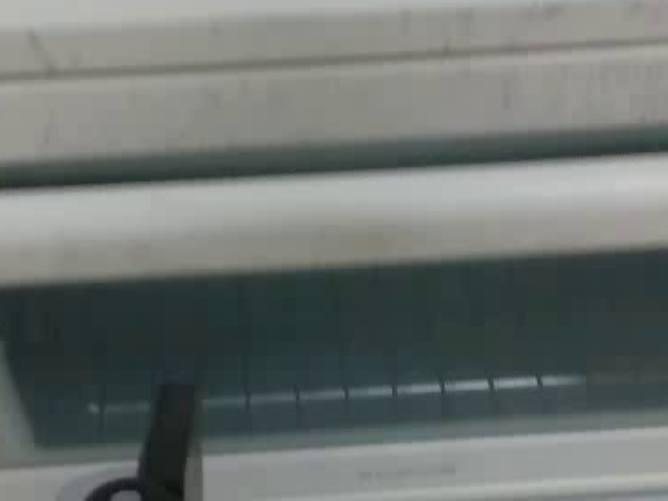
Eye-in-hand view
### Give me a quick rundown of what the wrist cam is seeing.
A blurry close-up of the front of what looks like a white oven or similar appliance, with a thick white bar running across it above a dark glass-like panel. A black part, probably the gripper's, pokes in at the bottom left.

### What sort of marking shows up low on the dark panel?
A pale, broken horizontal line

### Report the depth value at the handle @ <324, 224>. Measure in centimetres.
27.8

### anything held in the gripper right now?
Nothing visible

